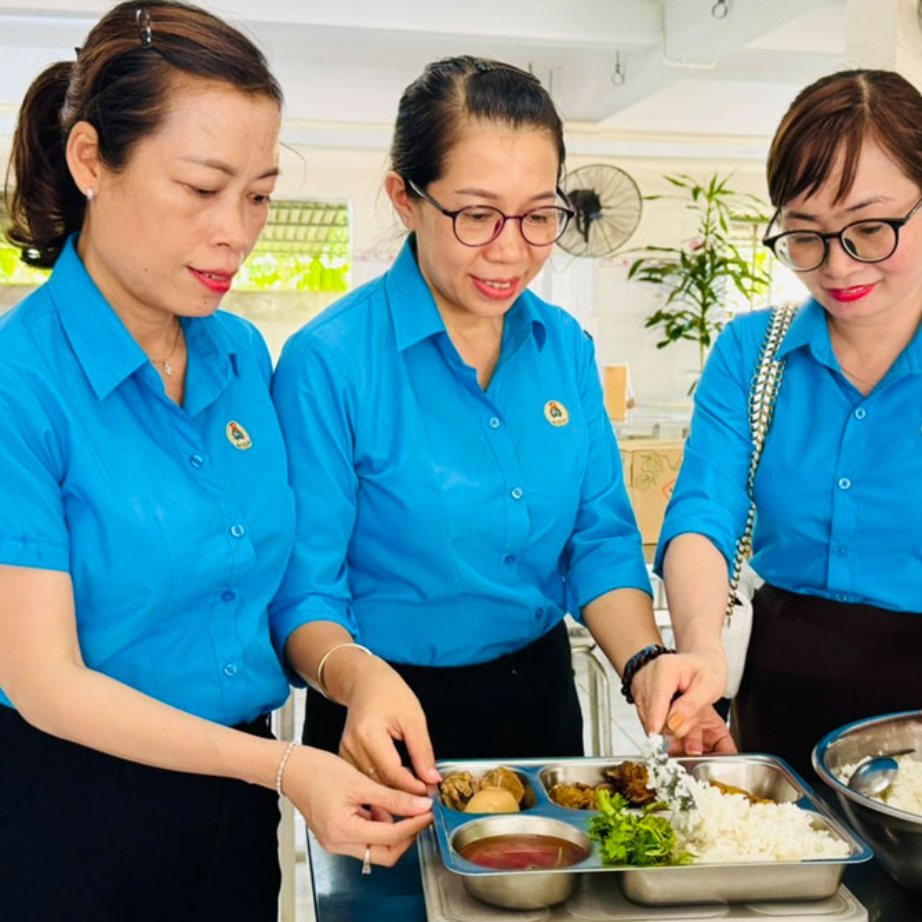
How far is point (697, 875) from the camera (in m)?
1.06
